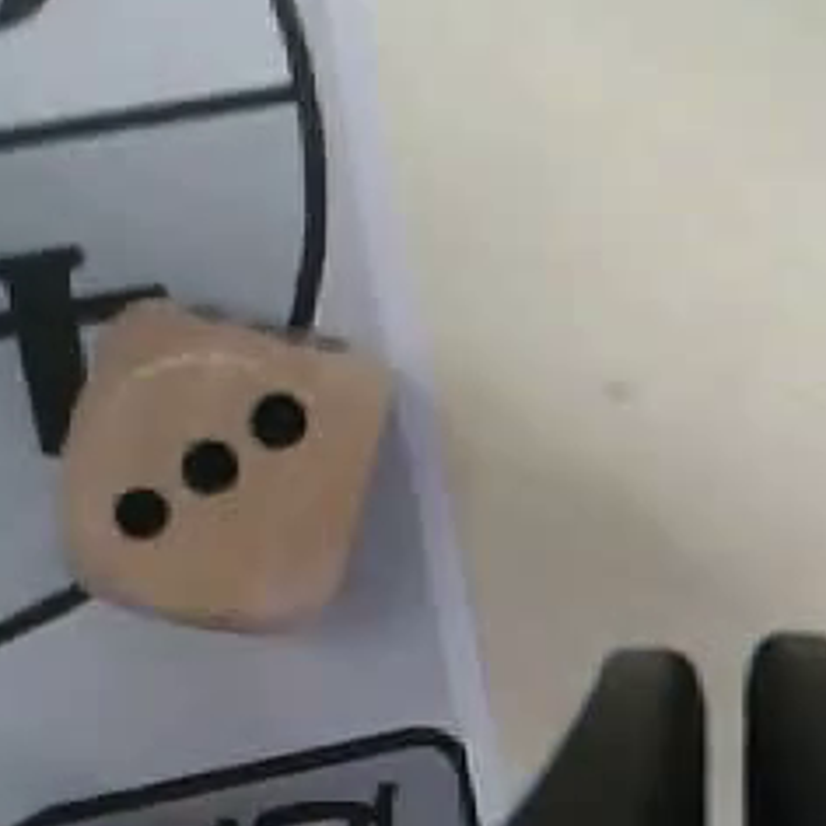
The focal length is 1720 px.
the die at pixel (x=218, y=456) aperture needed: 0.03 meters
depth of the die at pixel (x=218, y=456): 0.17 meters
